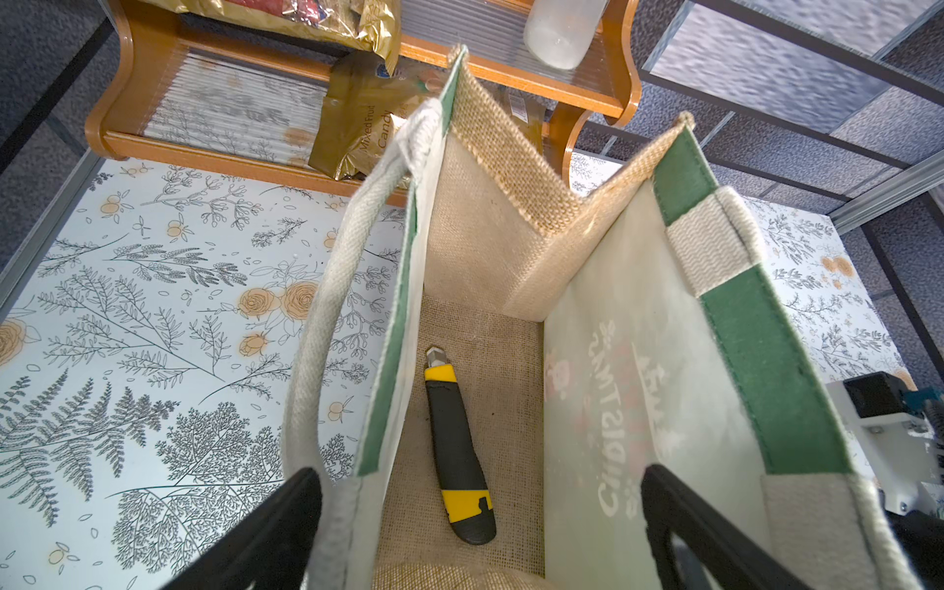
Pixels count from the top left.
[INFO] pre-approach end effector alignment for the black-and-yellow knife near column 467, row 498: 0.8 cm to the left, then 17.9 cm down
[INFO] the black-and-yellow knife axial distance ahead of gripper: 11.1 cm
